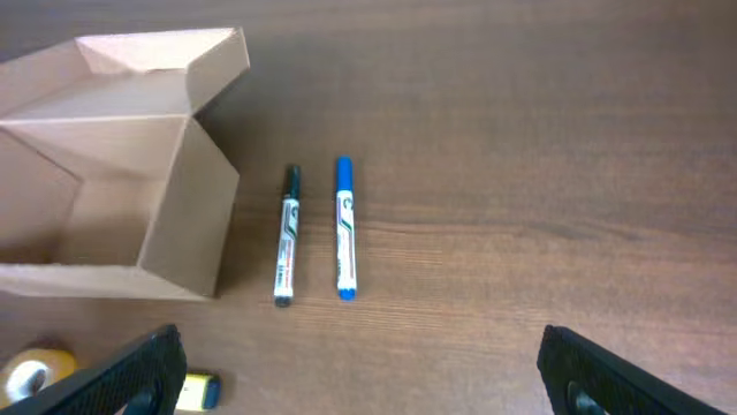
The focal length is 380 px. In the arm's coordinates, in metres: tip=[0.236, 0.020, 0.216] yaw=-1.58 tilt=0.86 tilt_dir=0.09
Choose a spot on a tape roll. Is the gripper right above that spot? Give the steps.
Tape roll: pixel (39, 367)
Spot straight below the gripper: (398, 366)
Error right in the picture: about -0.311 m
Error up in the picture: about -0.003 m
Picture right, in the arm's axes = (cos(yaw), sin(yaw)) = (cos(-1.58), sin(-1.58)) = (-0.009, -1.000)
Picture up, in the arm's axes = (-sin(yaw), cos(yaw)) = (1.000, -0.009)
Move = error right * picture right + error up * picture up = -0.311 * (-0.009, -1.000) + (-0.003) * (1.000, -0.009) = (0.000, 0.311) m
Target = tip + move = (0.236, 0.020) + (0.000, 0.311) = (0.236, 0.331) m
Distance to move = sqrt(0.000^2 + 0.311^2) = 0.311 m
Lined up (within 0.02 m)? 0.311 >= 0.02, so no
